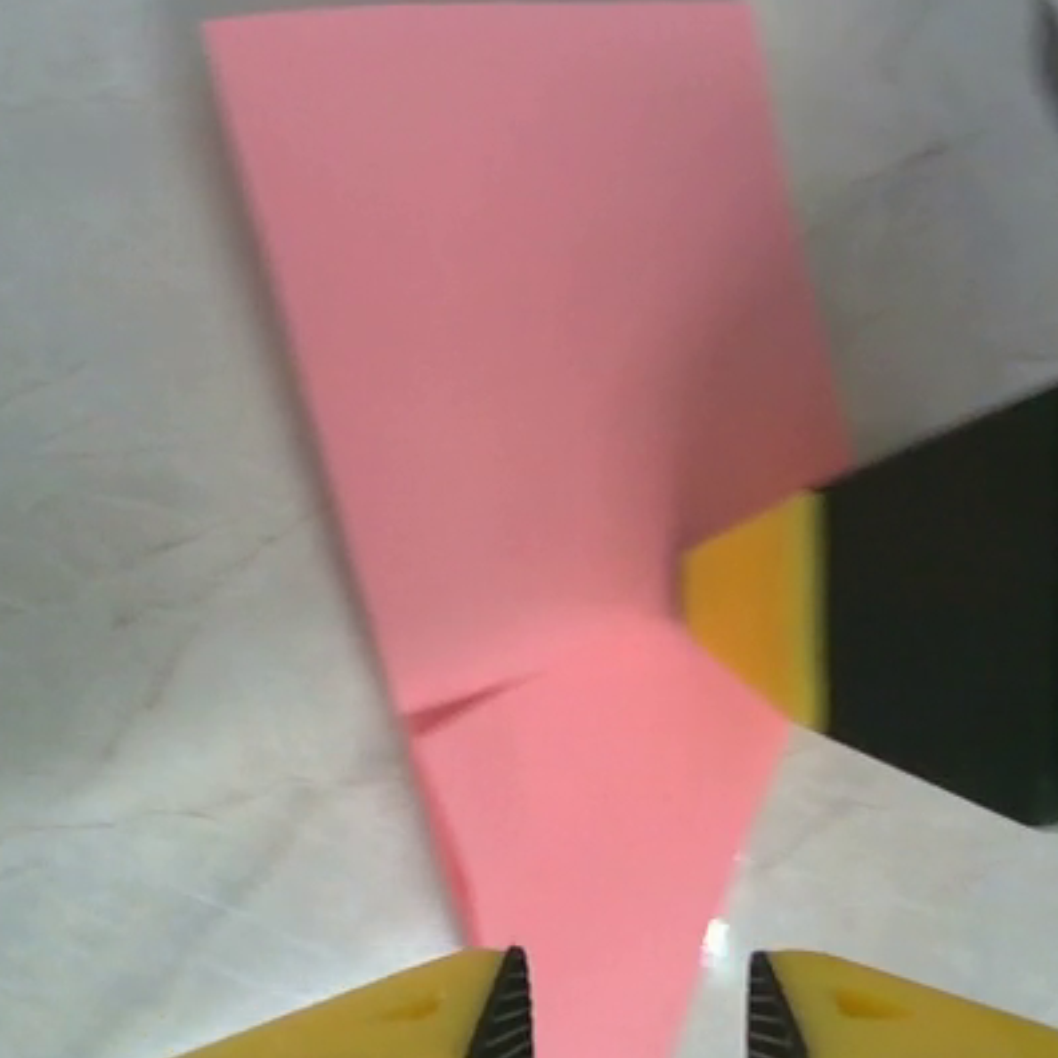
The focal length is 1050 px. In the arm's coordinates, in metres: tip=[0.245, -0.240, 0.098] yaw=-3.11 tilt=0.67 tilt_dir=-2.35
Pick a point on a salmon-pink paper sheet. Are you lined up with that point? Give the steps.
Salmon-pink paper sheet: at (522, 215)
Going straight down, the gripper lands at: (373, 830)
Gap right in the image ≈ 0.024 m
Gap up in the image ≈ 0.098 m
Image right, in the arm's axes = (cos(yaw), sin(yaw)) = (cos(-3.11), sin(-3.11)) = (-1.000, -0.032)
Image up, in the arm's axes = (-sin(yaw), cos(yaw)) = (0.032, -1.000)
Move = gap right * image right + gap up * image up = 0.024 * (-1.000, -0.032) + 0.098 * (0.032, -1.000) = (-0.021, -0.099) m
Target = tip + move = (0.245, -0.240) + (-0.021, -0.099) = (0.224, -0.339) m
Length of the move = sqrt((-0.021)^2 + (-0.099)^2) = 0.101 m
Lined up (within 0.02 m)? 0.101 >= 0.02, so no
